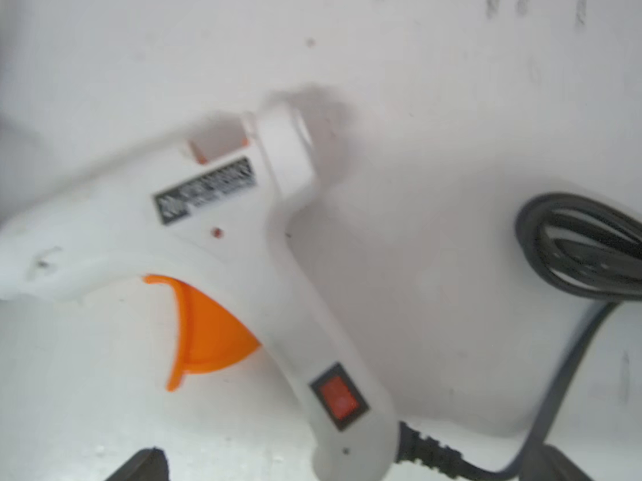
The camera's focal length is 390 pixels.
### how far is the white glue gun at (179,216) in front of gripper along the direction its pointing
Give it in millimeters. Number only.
37

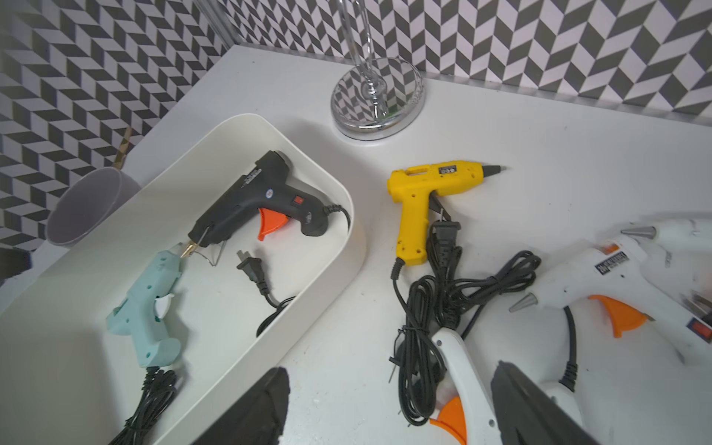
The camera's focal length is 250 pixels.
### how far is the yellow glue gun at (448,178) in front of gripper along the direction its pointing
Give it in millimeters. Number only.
219

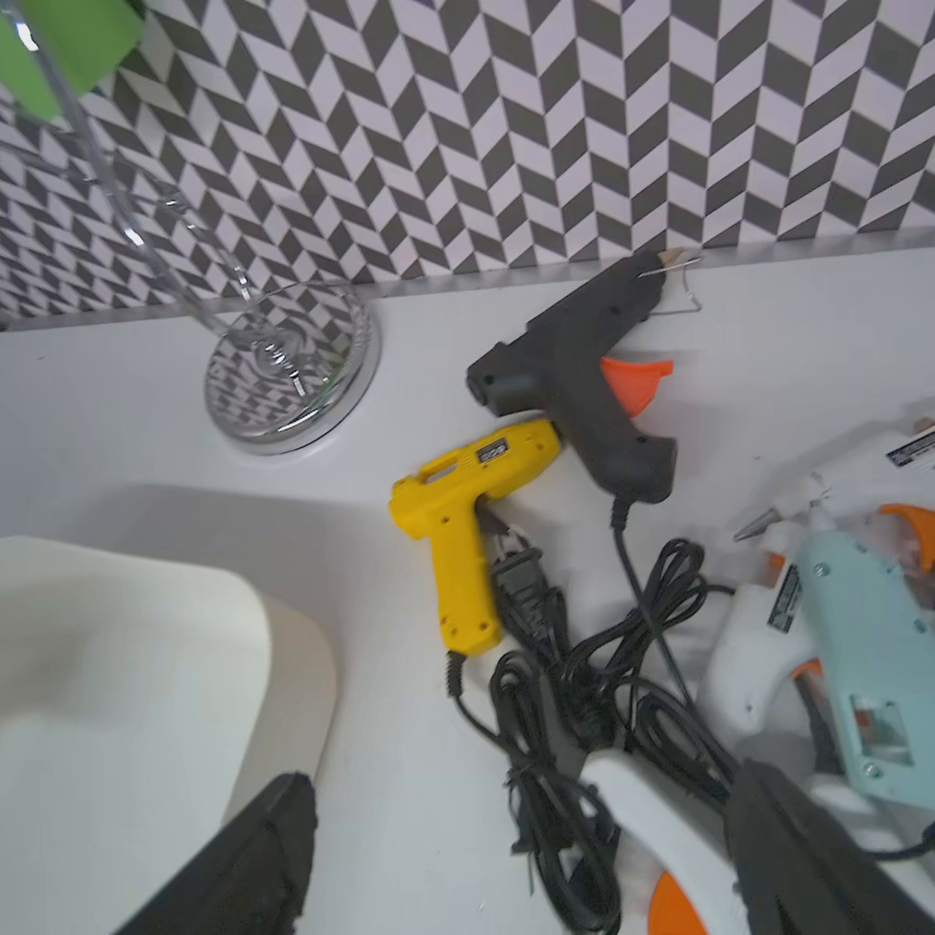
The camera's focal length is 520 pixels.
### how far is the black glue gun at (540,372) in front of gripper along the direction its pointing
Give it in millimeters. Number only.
244

